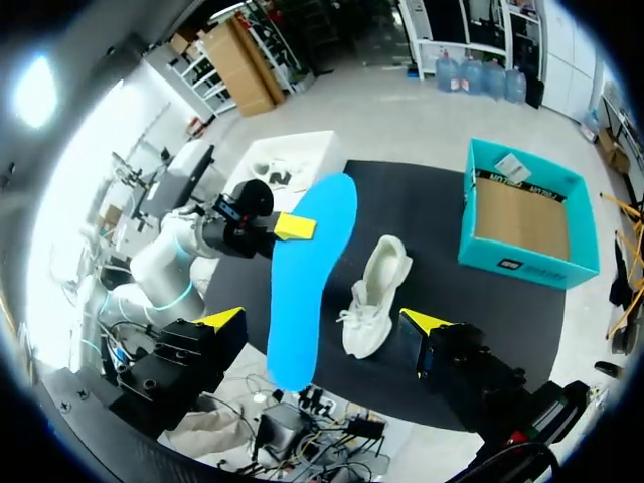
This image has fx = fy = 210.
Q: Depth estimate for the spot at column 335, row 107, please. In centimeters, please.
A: Around 223.8 cm
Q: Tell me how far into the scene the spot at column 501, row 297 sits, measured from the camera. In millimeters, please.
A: Around 369 mm
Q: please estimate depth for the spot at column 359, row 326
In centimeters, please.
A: Around 42.5 cm
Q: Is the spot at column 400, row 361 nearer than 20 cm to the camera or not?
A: No
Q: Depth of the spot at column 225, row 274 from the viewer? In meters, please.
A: Around 0.743 m
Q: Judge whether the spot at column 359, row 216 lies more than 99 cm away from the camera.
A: No
